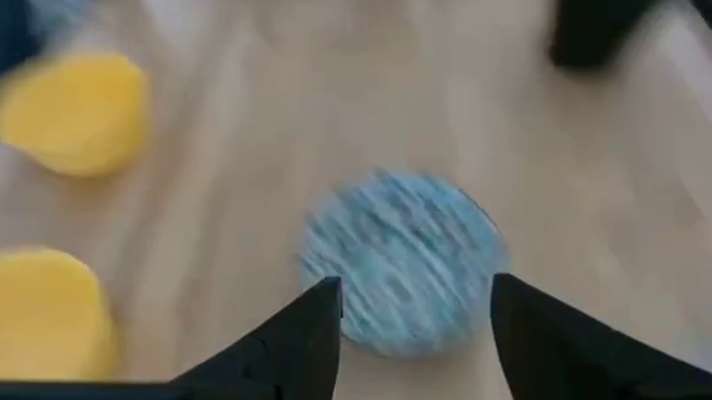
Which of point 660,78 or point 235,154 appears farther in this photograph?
point 660,78

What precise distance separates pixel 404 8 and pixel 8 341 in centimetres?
48.2

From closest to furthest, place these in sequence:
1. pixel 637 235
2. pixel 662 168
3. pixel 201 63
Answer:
pixel 637 235 < pixel 662 168 < pixel 201 63

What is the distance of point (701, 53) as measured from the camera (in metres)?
0.447

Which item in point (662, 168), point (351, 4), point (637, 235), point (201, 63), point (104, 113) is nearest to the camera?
point (637, 235)

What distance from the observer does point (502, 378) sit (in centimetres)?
26.4

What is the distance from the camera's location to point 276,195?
0.358 metres

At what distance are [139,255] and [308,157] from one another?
15.2cm

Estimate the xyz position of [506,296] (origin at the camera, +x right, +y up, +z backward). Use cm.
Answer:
(3.2, -2.1, -9.2)

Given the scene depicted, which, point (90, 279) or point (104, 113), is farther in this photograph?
point (104, 113)

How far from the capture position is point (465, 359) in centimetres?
27.2

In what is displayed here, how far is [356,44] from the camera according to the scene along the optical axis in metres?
0.480

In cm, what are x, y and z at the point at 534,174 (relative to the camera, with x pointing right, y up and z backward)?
(14.7, 2.1, -36.1)

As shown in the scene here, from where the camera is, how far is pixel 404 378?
26.7 cm

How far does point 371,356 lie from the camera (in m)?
0.276

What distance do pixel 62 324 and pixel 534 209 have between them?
0.344 m

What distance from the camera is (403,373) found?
26.9 cm

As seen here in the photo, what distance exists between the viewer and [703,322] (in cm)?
27.7

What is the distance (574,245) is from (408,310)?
0.490 feet

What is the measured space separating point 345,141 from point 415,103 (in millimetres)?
81

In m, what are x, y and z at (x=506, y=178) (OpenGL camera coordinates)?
(0.124, 0.018, -0.359)

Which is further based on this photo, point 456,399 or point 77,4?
point 77,4

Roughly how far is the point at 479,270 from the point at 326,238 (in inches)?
3.79
